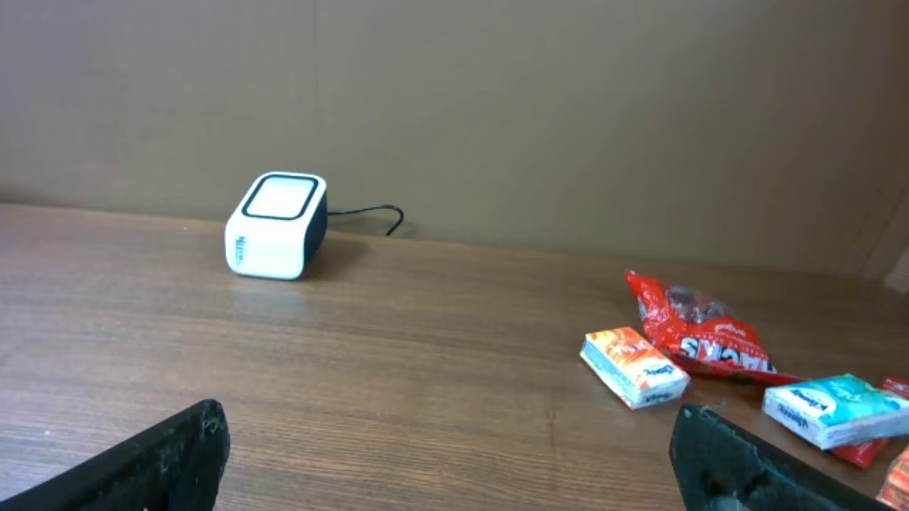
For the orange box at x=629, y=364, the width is 2.0in.
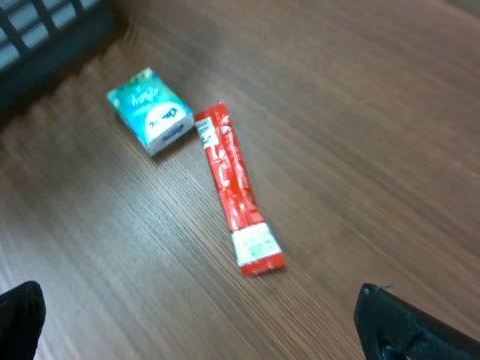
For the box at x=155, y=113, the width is 2.0in.
